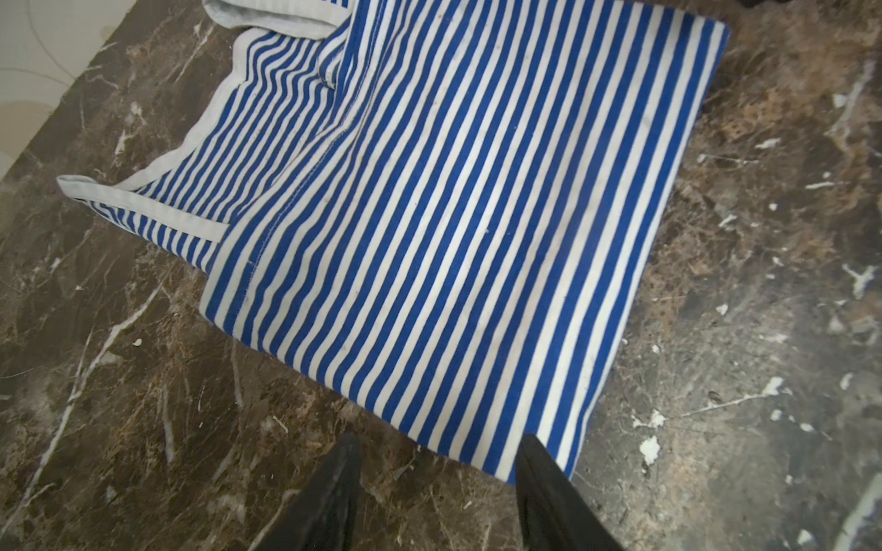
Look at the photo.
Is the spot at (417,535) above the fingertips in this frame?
No
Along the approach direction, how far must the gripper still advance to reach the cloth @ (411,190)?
108 millimetres
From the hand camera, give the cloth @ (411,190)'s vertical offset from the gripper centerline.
50 millimetres up
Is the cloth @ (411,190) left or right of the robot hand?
Left
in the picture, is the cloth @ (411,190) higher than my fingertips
Yes
